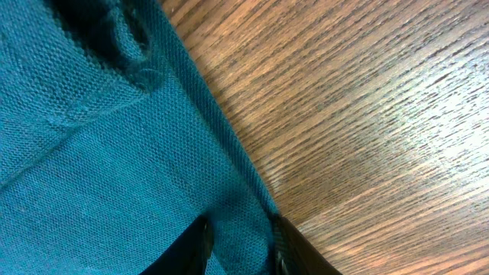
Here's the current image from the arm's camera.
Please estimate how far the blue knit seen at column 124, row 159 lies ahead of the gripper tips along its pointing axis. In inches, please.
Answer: 0.3 inches.
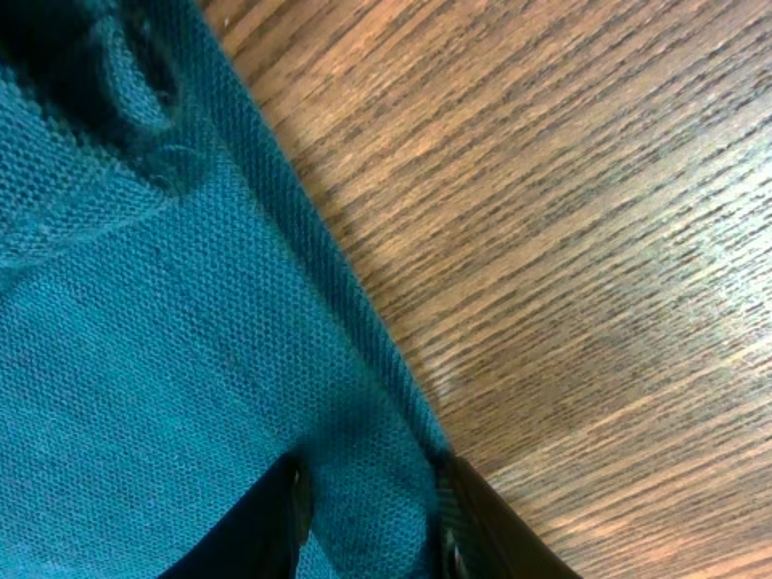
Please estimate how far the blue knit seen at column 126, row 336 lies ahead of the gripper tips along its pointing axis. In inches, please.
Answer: 0.3 inches.
